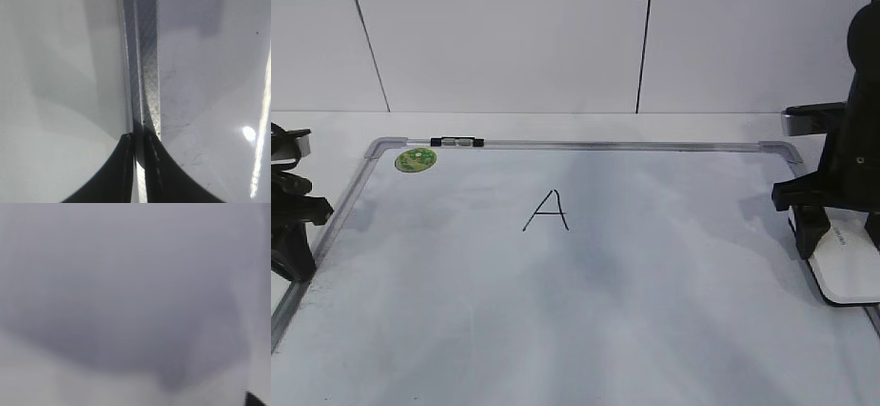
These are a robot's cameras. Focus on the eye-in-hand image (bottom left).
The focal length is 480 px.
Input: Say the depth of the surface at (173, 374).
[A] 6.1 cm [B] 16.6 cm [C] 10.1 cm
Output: [C]
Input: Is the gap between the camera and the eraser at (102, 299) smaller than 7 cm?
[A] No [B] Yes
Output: [A]
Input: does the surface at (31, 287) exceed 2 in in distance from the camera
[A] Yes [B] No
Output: [A]
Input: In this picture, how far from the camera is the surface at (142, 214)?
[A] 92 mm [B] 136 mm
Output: [A]
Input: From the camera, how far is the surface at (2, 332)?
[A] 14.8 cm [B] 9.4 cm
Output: [B]
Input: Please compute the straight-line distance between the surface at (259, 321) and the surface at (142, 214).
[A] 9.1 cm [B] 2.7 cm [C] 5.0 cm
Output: [A]
